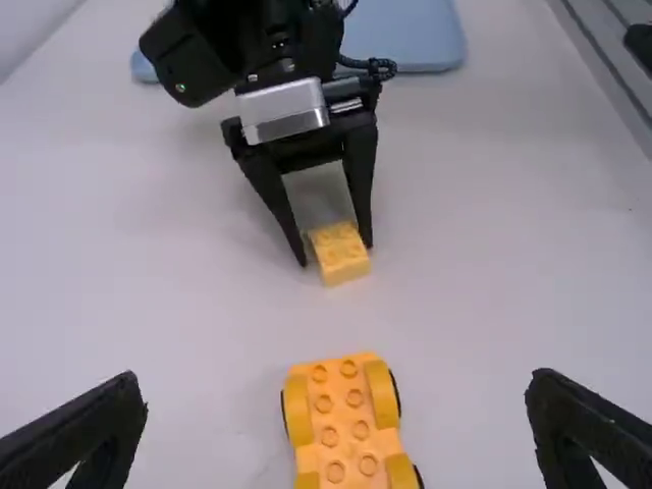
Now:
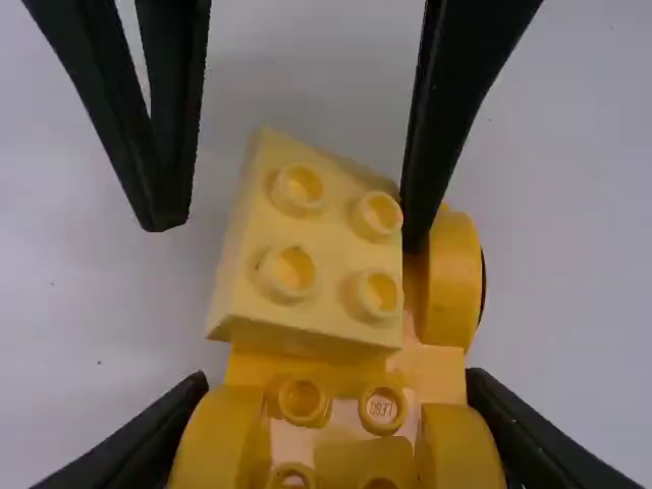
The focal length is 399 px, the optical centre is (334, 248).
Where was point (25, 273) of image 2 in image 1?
[198, 386]
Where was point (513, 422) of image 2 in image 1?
on the gripper
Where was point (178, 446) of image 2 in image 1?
on the gripper
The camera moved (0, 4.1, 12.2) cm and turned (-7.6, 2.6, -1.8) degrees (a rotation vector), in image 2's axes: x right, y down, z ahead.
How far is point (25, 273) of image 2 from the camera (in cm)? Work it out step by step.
Same point in image 1: (198, 386)
Lens distortion: small
Without the rotation = (198, 386) rotated by (7.6, -2.6, 1.8) degrees = (179, 326)
Disparity in x = 179 - 25 = 154 px
Pixels from centre = 179 - 334 = -155 px
Depth = (focal length * move right - pixels from centre * move ahead) / disparity = (399 * 0 - (-155) * 12.2) / 154 = (0 - (-1891)) / 154 = 1891 / 154 = 12.3 cm
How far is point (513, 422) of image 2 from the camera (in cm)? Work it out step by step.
Same point in image 1: it moves with the camera, so can't triangulate
Depth: about 6.8 cm
